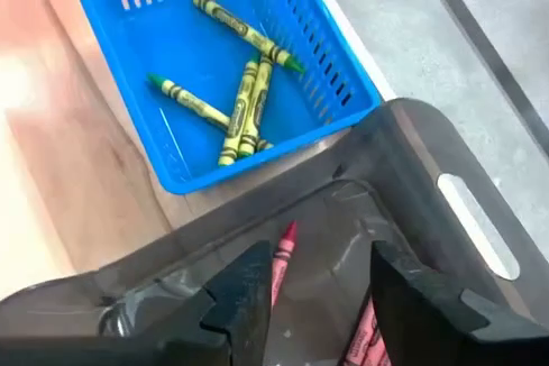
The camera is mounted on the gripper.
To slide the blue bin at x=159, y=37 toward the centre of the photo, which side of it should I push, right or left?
left
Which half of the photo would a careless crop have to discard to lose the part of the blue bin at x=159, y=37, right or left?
left
